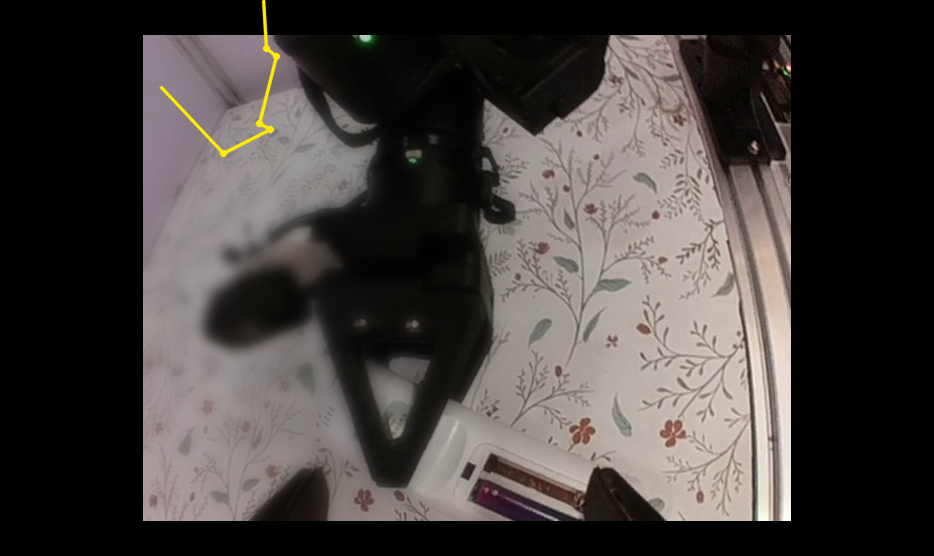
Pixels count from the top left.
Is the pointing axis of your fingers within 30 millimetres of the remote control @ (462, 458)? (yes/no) no
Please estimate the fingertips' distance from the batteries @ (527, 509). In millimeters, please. 79 millimetres
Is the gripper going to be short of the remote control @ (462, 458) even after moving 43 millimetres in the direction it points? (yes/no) yes
